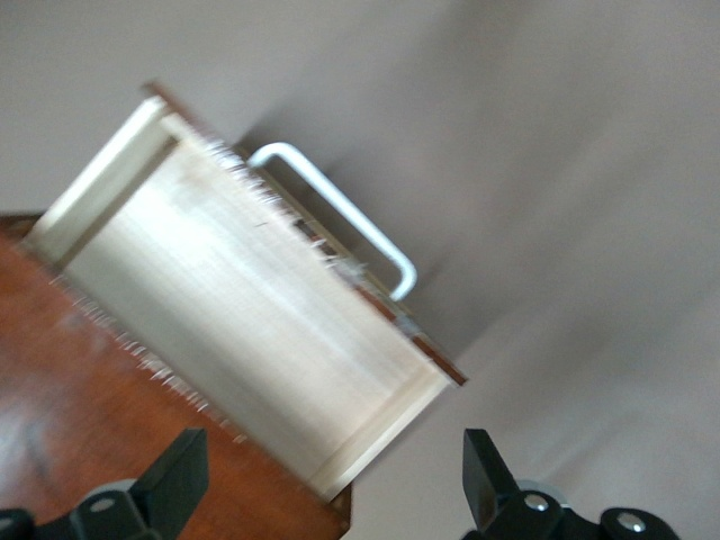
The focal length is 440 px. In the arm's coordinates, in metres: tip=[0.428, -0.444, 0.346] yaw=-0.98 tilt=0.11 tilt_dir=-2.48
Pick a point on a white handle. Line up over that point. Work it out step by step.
White handle: pixel (284, 151)
Spot straight below the gripper: (350, 291)
Offset right in the picture ≈ -0.053 m
Offset up in the picture ≈ 0.125 m
Picture right, in the arm's axes = (cos(yaw), sin(yaw)) = (cos(-0.98), sin(-0.98)) = (0.557, -0.830)
Picture up, in the arm's axes = (-sin(yaw), cos(yaw)) = (0.830, 0.557)
Move = offset right × picture right + offset up × picture up = -0.053 × (0.557, -0.830) + 0.125 × (0.830, 0.557) = (0.074, 0.114) m
Goal = tip + move = (0.428, -0.444) + (0.074, 0.114) = (0.502, -0.330) m
Distance to move = √(0.074² + 0.114²) = 0.136 m
Lined up before the move (within 0.02 m)? 0.136 ≥ 0.02, so no
